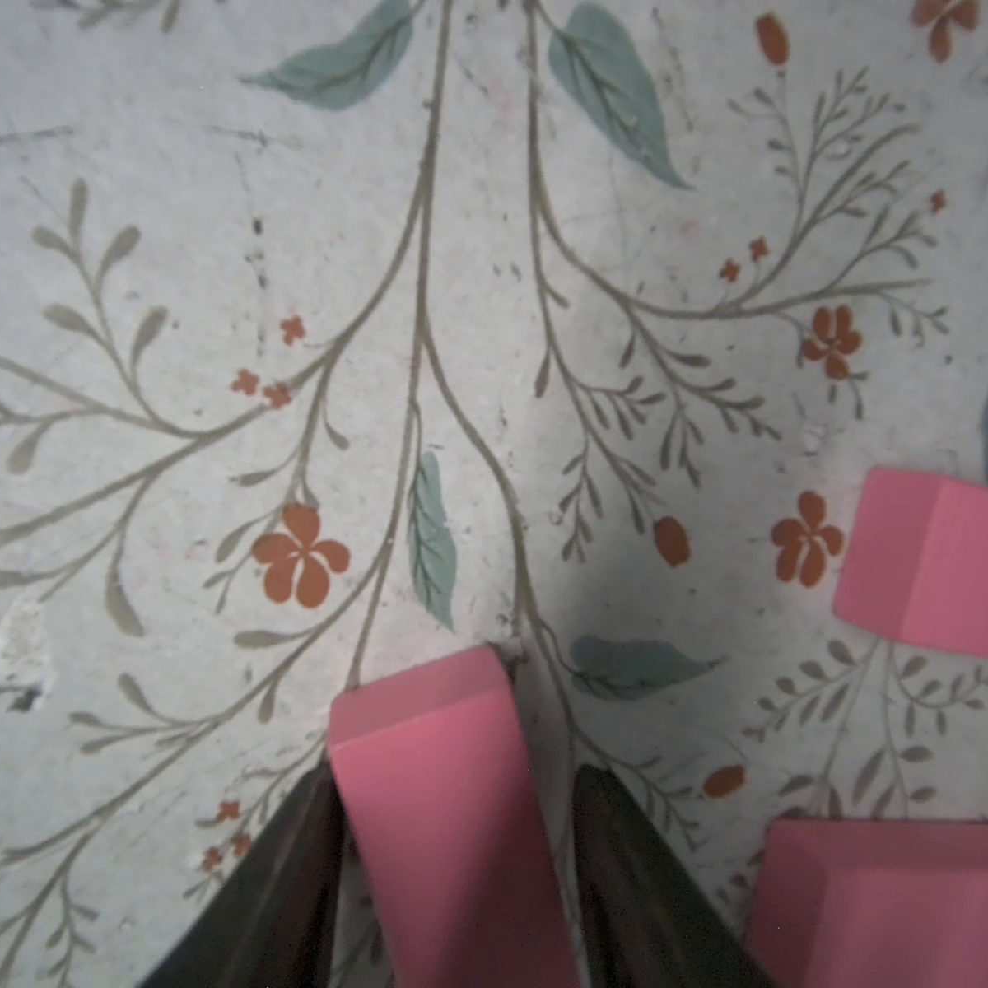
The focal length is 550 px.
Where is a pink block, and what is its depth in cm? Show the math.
Pixel: (424, 726)
Endpoints: (361, 860), (541, 814)
Size in the image = sqrt((541 - 361)**2 + (860 - 814)**2) = 186 px
Physical size ~ 2.8 cm
Depth = focal length * physical size / size in the image = 550 * 2.8 / 186 = 8.3 cm
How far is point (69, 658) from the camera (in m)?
0.087
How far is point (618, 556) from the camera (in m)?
0.102
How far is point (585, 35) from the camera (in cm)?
9.0
